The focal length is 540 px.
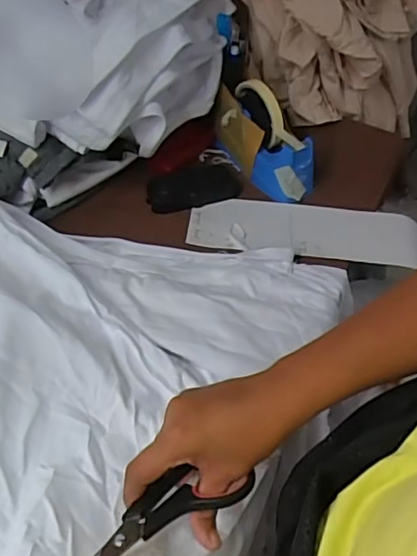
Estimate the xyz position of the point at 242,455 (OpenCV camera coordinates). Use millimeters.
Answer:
(22, 117, 369)

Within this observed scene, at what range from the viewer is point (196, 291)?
552mm

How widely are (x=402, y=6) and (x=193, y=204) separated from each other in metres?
0.403

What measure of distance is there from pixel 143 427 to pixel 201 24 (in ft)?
1.418

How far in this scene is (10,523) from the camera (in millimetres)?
412

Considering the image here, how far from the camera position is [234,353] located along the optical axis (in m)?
0.515

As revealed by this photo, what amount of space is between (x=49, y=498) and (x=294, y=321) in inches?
10.62

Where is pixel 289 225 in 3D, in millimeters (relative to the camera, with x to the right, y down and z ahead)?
(96, -63, 641)

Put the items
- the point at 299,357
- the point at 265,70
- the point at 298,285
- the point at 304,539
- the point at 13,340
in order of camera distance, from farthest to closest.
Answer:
the point at 265,70
the point at 298,285
the point at 13,340
the point at 299,357
the point at 304,539

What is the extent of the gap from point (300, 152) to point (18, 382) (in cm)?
38.7

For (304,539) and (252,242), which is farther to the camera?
(252,242)

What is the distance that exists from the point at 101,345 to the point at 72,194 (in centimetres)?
22.5

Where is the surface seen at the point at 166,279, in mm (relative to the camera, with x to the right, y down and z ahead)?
(-43, 1, 560)

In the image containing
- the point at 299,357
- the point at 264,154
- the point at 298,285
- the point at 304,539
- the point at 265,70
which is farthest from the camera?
the point at 265,70

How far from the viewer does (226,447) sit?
1.202 ft

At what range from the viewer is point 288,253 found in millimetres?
587

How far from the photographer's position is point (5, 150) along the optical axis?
593 mm

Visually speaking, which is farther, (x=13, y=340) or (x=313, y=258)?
(x=313, y=258)

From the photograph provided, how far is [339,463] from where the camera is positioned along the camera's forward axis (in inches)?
14.52

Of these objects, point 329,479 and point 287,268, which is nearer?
point 329,479

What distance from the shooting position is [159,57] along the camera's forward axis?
55.1 cm

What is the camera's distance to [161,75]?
1.859 ft

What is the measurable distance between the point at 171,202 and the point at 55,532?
37.3 centimetres
